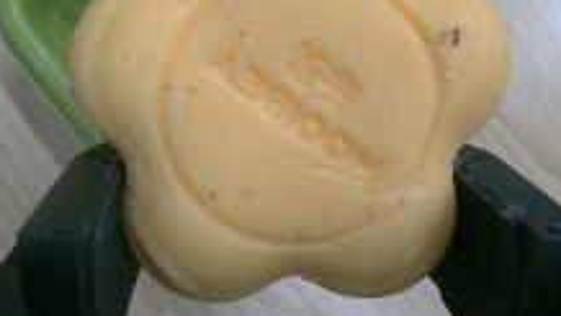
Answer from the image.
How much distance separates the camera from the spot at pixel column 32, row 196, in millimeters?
The camera is 166 mm from the spot at pixel column 32, row 196.
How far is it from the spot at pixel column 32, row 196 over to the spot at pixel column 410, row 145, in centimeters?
roughly 13.1 cm
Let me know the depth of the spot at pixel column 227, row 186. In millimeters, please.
About 73 mm.
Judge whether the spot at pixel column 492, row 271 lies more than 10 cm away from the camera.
No
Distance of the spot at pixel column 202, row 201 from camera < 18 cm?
Yes
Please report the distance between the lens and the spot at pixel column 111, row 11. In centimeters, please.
7.0 cm from the camera.
